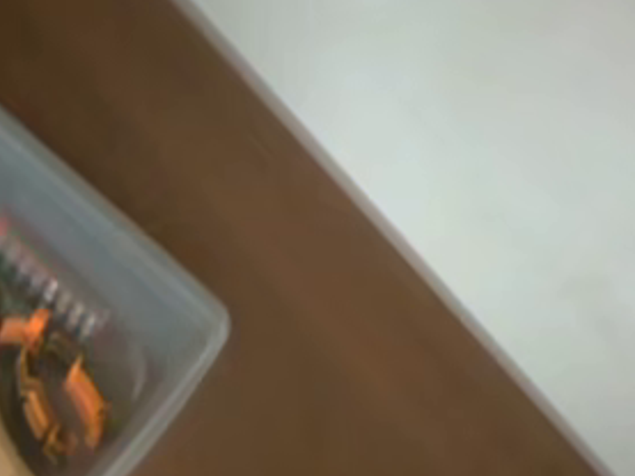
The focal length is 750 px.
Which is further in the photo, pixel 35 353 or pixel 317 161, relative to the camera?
pixel 317 161

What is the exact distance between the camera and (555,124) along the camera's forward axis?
582mm

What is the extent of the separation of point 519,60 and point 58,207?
14.32 inches

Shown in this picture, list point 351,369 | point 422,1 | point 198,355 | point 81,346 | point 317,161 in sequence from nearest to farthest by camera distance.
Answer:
point 198,355 < point 81,346 < point 422,1 < point 351,369 < point 317,161

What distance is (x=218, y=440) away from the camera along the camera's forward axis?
0.567 m

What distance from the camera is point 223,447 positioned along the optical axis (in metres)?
0.566

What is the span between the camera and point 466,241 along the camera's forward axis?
2.282ft

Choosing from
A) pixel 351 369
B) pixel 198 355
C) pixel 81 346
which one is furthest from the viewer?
pixel 351 369

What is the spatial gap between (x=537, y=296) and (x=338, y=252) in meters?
0.186

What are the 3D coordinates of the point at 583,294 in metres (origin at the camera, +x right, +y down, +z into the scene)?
(0.229, 0.048, 0.646)

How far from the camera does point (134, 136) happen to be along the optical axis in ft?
2.163

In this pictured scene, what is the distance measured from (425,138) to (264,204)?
0.521 feet

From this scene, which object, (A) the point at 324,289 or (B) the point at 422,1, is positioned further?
(A) the point at 324,289

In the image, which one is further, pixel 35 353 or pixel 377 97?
pixel 377 97

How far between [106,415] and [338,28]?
0.381 metres

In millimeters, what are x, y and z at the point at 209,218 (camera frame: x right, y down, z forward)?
(-95, -18, 656)

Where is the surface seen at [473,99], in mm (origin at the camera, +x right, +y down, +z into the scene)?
(130, -116, 616)

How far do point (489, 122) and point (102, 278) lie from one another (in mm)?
334

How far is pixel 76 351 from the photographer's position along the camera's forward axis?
1.773 feet

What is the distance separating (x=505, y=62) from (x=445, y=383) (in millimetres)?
295

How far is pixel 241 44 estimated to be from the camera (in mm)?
747

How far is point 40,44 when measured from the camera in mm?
658

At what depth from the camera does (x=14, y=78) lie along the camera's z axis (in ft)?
2.064
